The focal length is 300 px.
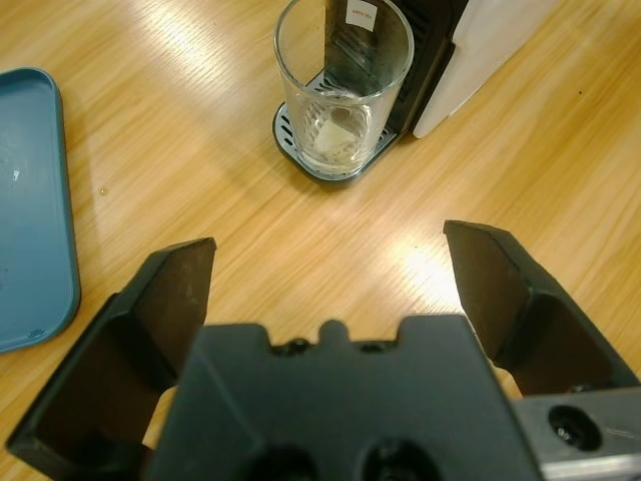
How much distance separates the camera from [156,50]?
0.882ft

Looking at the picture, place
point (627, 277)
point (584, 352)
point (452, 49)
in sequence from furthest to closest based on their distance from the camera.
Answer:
point (627, 277), point (452, 49), point (584, 352)

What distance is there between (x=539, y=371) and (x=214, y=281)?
0.699 ft

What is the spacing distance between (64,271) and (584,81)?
498 mm

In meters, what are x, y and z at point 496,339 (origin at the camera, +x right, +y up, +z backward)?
(0.048, -0.023, -0.085)

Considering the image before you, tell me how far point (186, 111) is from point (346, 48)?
14.6 cm

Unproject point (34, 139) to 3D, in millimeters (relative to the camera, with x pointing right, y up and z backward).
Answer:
(-248, 102, -245)

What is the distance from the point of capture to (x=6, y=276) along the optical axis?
0.224 meters

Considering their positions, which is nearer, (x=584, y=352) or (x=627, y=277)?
(x=584, y=352)

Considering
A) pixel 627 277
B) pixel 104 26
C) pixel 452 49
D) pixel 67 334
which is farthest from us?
pixel 104 26

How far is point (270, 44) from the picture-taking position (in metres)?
0.276

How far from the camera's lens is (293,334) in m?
0.228

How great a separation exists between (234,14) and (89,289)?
27.8 cm

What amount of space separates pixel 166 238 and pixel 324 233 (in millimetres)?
126

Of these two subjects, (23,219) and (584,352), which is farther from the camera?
(23,219)

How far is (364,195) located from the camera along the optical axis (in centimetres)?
25.3

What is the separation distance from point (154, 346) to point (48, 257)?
0.751 ft

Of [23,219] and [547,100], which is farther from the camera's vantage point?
[547,100]

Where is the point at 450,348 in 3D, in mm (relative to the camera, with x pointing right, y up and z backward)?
(22, -15, -52)

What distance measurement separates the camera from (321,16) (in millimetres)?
187

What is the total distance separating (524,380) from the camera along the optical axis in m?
0.081

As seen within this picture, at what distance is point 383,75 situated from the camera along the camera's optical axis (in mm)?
201

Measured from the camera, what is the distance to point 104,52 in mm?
266
